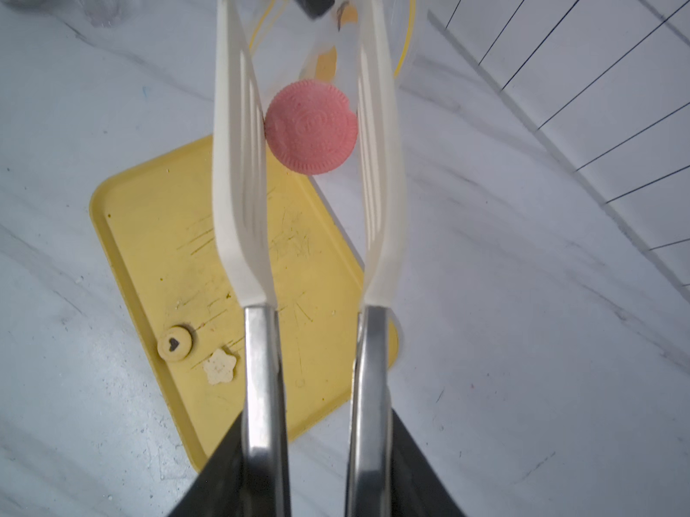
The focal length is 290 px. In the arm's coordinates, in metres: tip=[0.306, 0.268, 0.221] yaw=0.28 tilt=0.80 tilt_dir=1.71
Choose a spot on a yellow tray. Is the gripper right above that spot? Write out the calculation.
Yellow tray: at (152, 203)
Where the gripper would land: (288, 384)
Gap right in the picture ≈ -0.156 m
Gap up in the picture ≈ 0.170 m
Picture right, in the arm's axes = (cos(yaw), sin(yaw)) = (cos(0.28), sin(0.28)) = (0.961, 0.276)
Picture up, in the arm's axes = (-sin(yaw), cos(yaw)) = (-0.276, 0.961)
Move = gap right * picture right + gap up * picture up = -0.156 * (0.961, 0.276) + 0.170 * (-0.276, 0.961) = (-0.197, 0.120) m
Goal = tip + move = (0.306, 0.268) + (-0.197, 0.120) = (0.109, 0.388) m
Length of the move = sqrt((-0.197)^2 + 0.120^2) = 0.231 m
Lined up (within 0.02 m)? 0.231 >= 0.02, so no
